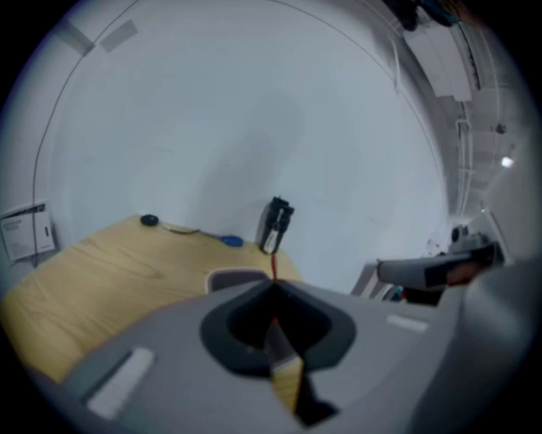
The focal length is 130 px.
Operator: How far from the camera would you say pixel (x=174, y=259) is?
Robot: 245 millimeters, roughly.
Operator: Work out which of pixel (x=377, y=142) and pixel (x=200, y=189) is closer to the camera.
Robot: Should be pixel (x=200, y=189).
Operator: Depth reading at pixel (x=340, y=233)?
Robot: Roughly 601 millimeters from the viewpoint.
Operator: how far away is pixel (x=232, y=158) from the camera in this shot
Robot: 385 millimeters from the camera.
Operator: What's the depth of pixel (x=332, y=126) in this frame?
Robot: 440 millimeters or so.
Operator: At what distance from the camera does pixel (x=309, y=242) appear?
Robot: Estimated at 555 millimeters.
